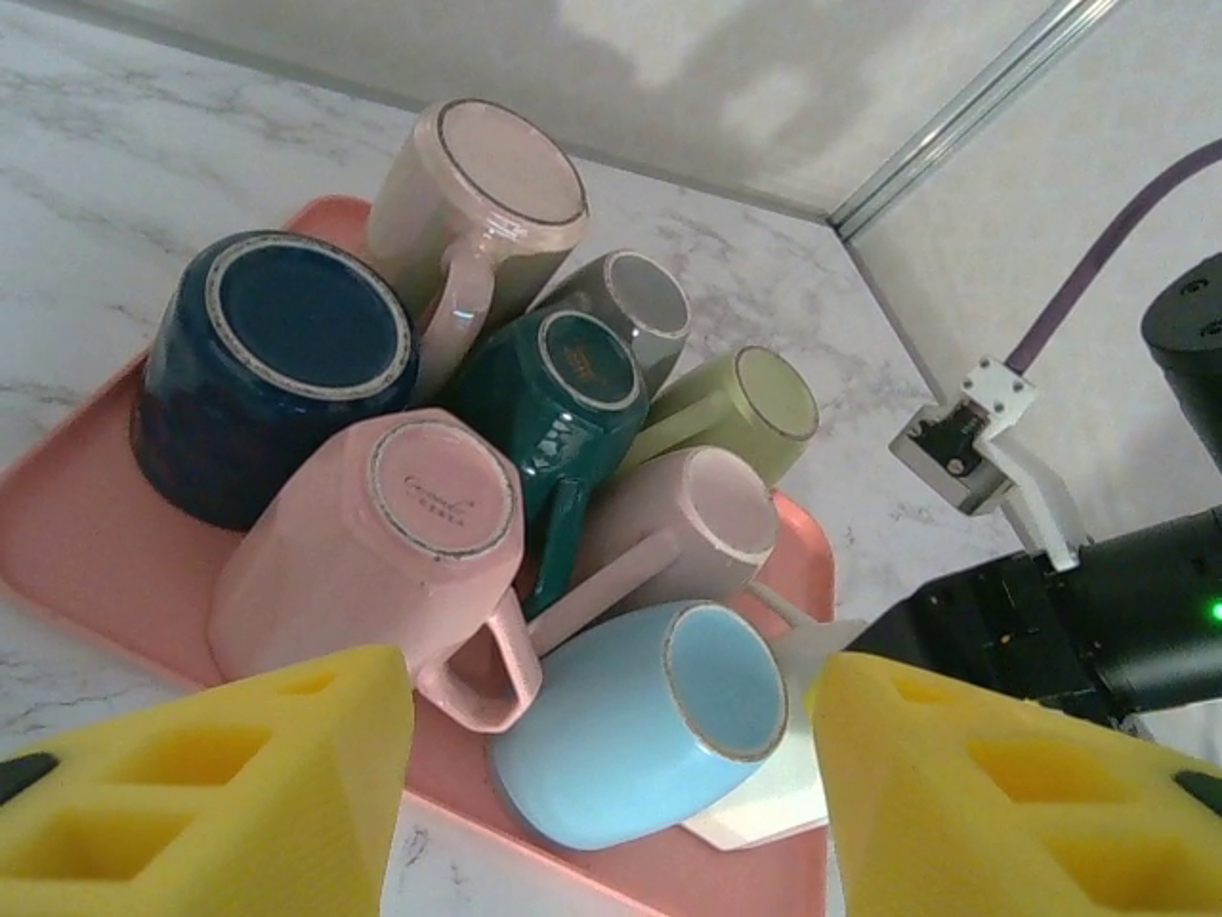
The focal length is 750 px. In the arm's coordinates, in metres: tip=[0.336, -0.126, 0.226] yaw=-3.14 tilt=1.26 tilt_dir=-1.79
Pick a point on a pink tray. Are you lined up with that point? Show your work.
Pink tray: pixel (100, 554)
Where the gripper would land, going straight down: (239, 896)
Error right in the image ≈ -0.078 m
Error up in the image ≈ 0.097 m
Image right, in the arm's axes = (cos(yaw), sin(yaw)) = (cos(-3.14), sin(-3.14)) = (-1.000, -0.002)
Image up, in the arm's axes = (-sin(yaw), cos(yaw)) = (0.002, -1.000)
Move = error right × image right + error up × image up = -0.078 × (-1.000, -0.002) + 0.097 × (0.002, -1.000) = (0.078, -0.097) m
Target = tip + move = (0.336, -0.126) + (0.078, -0.097) = (0.414, -0.223) m
Length of the move = √(0.078² + (-0.097)²) = 0.124 m
Lined up (within 0.02 m)? 0.124 ≥ 0.02, so no
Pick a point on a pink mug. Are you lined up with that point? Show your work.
Pink mug: pixel (388, 543)
Where the gripper would land, going straight down: (239, 896)
Error right in the image ≈ -0.007 m, after correcting for the viewing angle (in raw pixels, the point is right of the landing spot)
Error up in the image ≈ 0.072 m
Image right, in the arm's axes = (cos(yaw), sin(yaw)) = (cos(-3.14), sin(-3.14)) = (-1.000, -0.002)
Image up, in the arm's axes = (-sin(yaw), cos(yaw)) = (0.002, -1.000)
Move = error right × image right + error up × image up = -0.007 × (-1.000, -0.002) + 0.072 × (0.002, -1.000) = (0.007, -0.072) m
Target = tip + move = (0.336, -0.126) + (0.007, -0.072) = (0.343, -0.198) m
Length of the move = √(0.007² + (-0.072)²) = 0.072 m
Lined up (within 0.02 m)? 0.072 ≥ 0.02, so no
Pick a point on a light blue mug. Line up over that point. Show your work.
Light blue mug: pixel (655, 715)
Where the gripper would land, going straight down: (239, 896)
Error right in the image ≈ 0.095 m
Error up in the image ≈ 0.051 m
Image right, in the arm's axes = (cos(yaw), sin(yaw)) = (cos(-3.14), sin(-3.14)) = (-1.000, -0.002)
Image up, in the arm's axes = (-sin(yaw), cos(yaw)) = (0.002, -1.000)
Move = error right × image right + error up × image up = 0.095 × (-1.000, -0.002) + 0.051 × (0.002, -1.000) = (-0.095, -0.051) m
Target = tip + move = (0.336, -0.126) + (-0.095, -0.051) = (0.241, -0.177) m
Length of the move = √((-0.095)² + (-0.051)²) = 0.108 m
Already lined up (within 0.02 m)? 0.108 ≥ 0.02, so no
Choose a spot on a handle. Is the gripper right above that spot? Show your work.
Handle: pixel (655, 553)
Where the gripper would land, going straight down: (239, 896)
Error right in the image ≈ 0.105 m
Error up in the image ≈ 0.122 m
Image right, in the arm's axes = (cos(yaw), sin(yaw)) = (cos(-3.14), sin(-3.14)) = (-1.000, -0.002)
Image up, in the arm's axes = (-sin(yaw), cos(yaw)) = (0.002, -1.000)
Move = error right × image right + error up × image up = 0.105 × (-1.000, -0.002) + 0.122 × (0.002, -1.000) = (-0.105, -0.122) m
Target = tip + move = (0.336, -0.126) + (-0.105, -0.122) = (0.231, -0.248) m
Length of the move = √((-0.105)² + (-0.122)²) = 0.161 m
Lined up (within 0.02 m)? 0.161 ≥ 0.02, so no
